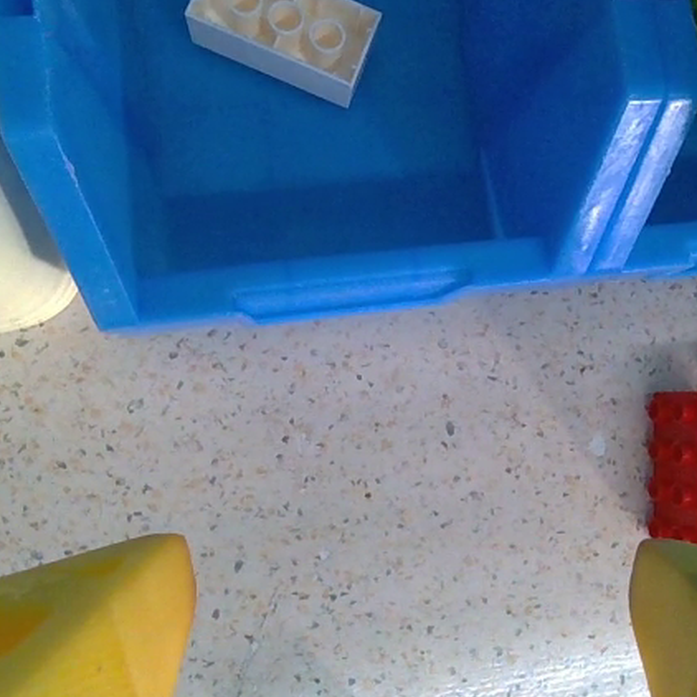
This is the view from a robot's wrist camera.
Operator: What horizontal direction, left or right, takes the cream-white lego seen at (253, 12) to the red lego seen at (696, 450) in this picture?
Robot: right
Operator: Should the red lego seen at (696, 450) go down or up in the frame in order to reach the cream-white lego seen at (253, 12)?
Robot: up
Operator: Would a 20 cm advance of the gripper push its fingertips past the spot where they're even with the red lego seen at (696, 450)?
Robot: Yep.
